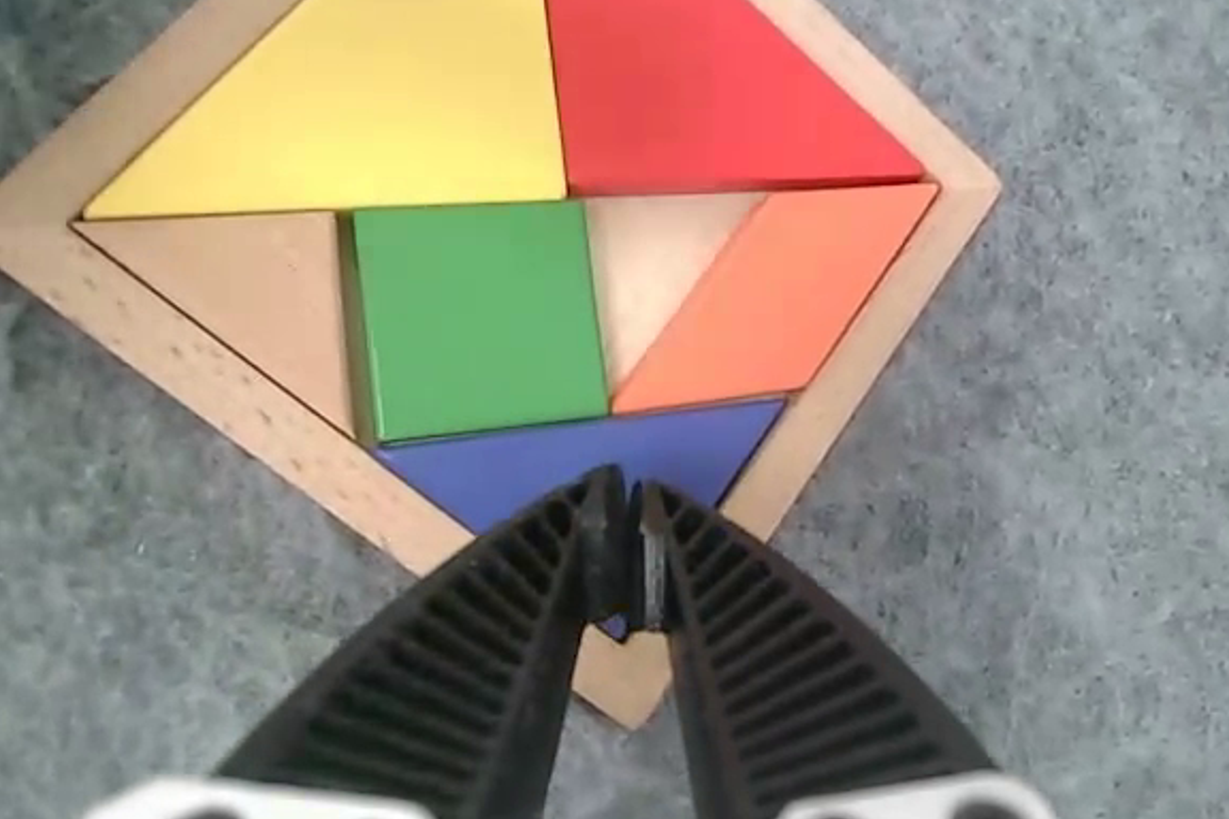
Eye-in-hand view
Prompt: Which would survive longer if the image were gradually cropped from the right: the large red triangle @ (688,92) or the green square @ (479,293)?
Response: the green square

Prompt: If the image were rotated 180 degrees, which side of the large red triangle @ (688,92) would the green square @ (479,293) be on, left or right?
Response: right

Prompt: If the camera had to face the yellow triangle @ (397,90) squarely, which way would it rotate, left or right?
Response: left

Prompt: In a NumPy image array indexed as img[row, col] with row 0 at the top, is the row index of the green square @ (479,293) larger than that of the yellow triangle @ (397,90)?
Response: yes

